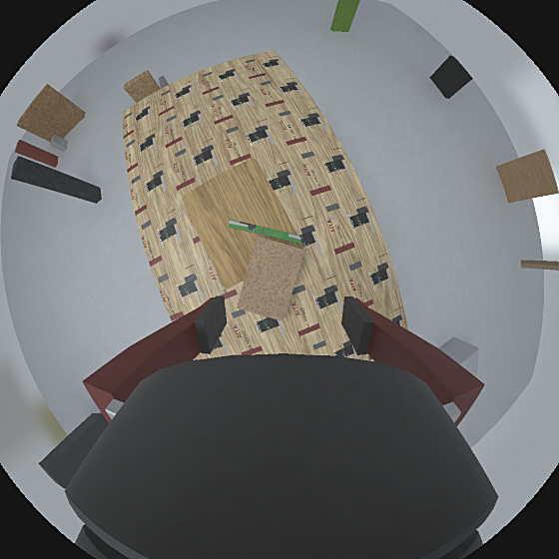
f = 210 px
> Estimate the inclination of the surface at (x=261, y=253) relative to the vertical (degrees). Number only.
90
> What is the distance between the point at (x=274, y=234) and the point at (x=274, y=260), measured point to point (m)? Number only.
0.075
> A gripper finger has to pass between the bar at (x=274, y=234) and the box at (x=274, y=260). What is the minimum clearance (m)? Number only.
0.010
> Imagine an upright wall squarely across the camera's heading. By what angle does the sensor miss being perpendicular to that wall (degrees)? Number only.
5
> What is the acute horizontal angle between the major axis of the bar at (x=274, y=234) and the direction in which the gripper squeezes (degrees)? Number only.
13
